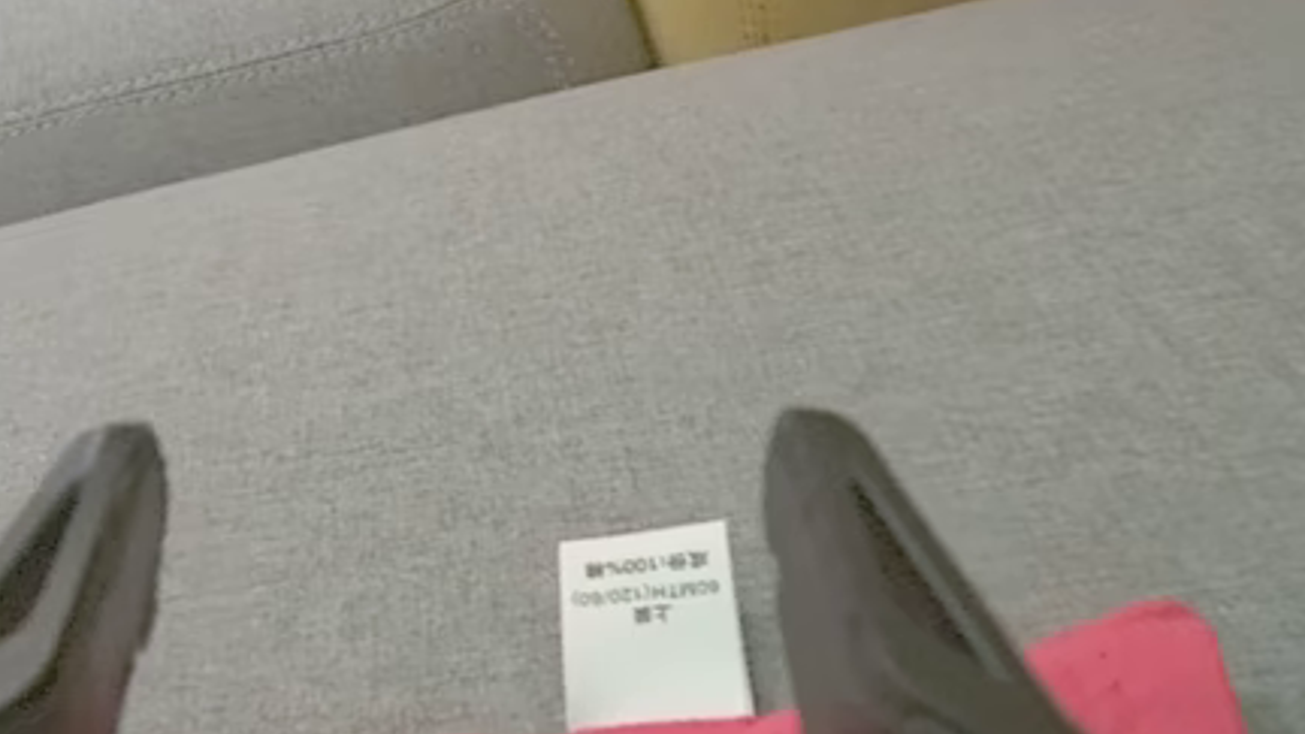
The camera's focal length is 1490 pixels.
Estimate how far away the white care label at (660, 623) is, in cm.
21.8
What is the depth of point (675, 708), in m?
0.209
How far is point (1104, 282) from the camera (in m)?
0.271
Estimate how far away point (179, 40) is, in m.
0.576
